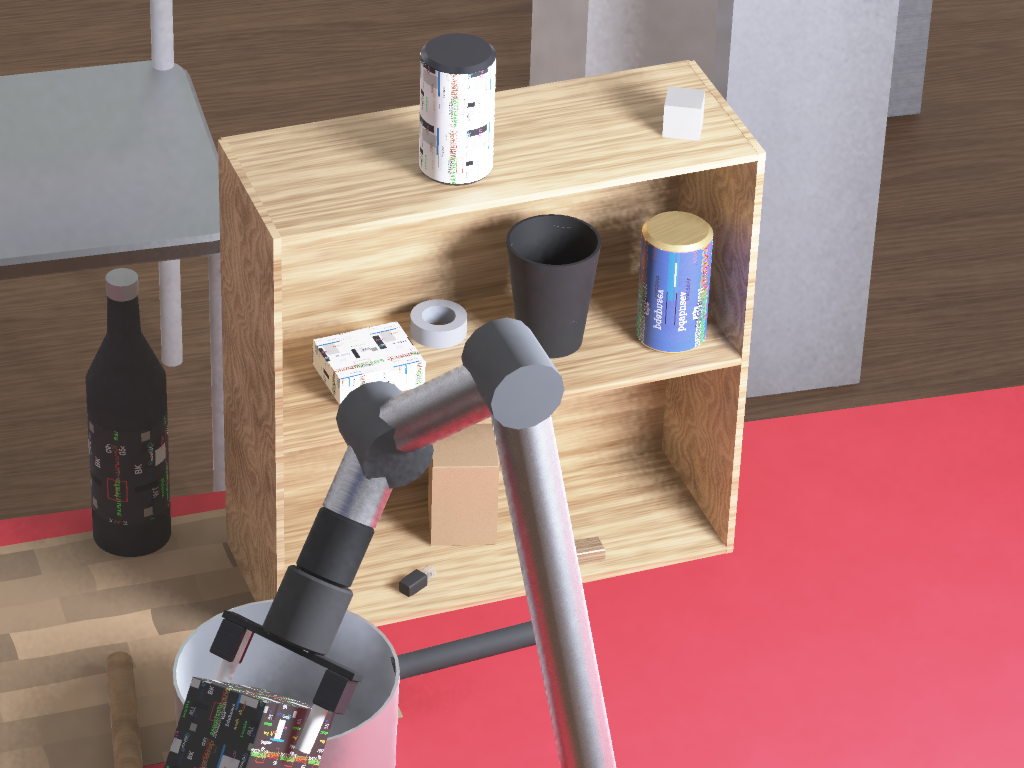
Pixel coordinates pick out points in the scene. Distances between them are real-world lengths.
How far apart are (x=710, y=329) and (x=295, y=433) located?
0.42 m

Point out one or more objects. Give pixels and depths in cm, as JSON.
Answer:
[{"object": "box", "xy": [368, 359], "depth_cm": 336.2}, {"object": "plug", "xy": [416, 580], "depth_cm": 348.5}]

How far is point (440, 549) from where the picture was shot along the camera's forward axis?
11.638 feet

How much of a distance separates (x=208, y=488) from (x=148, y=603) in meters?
1.20

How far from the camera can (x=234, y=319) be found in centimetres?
335.6

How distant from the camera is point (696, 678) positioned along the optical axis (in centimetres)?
341.5

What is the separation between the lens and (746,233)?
3361 mm

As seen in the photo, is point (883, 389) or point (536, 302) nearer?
point (536, 302)

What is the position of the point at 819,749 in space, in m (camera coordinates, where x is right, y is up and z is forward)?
(0.280, -0.333, 3.339)

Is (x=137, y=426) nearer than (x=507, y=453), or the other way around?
(x=507, y=453)

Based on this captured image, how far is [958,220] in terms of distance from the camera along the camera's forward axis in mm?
5238

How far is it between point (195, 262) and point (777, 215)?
0.88 meters

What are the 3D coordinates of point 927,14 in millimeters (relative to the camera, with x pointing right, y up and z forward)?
(609, 541, 5364)

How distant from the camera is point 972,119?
546.3cm

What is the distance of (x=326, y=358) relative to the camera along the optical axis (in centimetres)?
336.2

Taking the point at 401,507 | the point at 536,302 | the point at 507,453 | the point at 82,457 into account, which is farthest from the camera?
the point at 82,457

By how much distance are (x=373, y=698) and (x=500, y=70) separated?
2.35m

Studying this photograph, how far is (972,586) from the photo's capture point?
3.54 m
